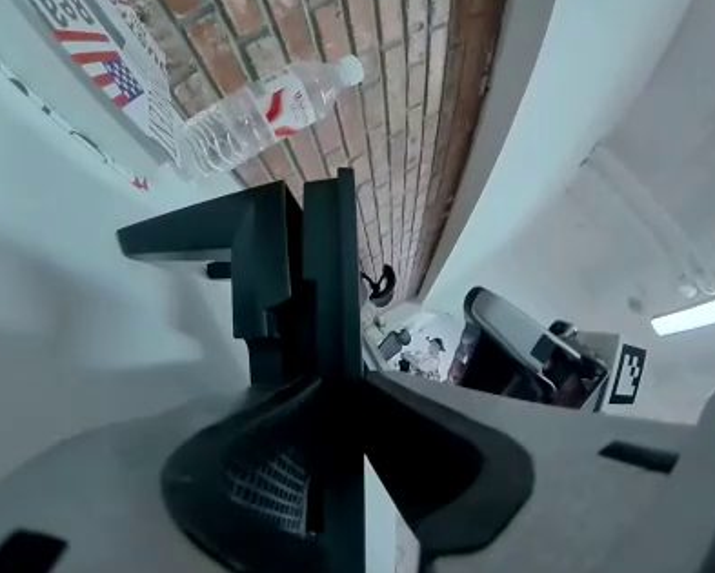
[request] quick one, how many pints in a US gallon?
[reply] 8 pints
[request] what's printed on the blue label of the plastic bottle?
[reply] The bottle's label isn't blue, it's white and red.
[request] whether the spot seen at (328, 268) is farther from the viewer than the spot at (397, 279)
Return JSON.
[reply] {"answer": false}
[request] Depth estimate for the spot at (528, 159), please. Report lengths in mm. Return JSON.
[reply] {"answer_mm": 859}
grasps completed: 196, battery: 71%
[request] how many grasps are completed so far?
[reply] 196 grasps are completed so far.
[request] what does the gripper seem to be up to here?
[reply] It looks like it may be approaching a clear plastic bottle to pick it up, though the photo doesn't make that certain.
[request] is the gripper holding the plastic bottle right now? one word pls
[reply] No
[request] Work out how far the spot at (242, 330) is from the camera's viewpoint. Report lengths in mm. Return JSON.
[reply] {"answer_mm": 102}
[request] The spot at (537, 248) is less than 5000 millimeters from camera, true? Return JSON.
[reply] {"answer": true}
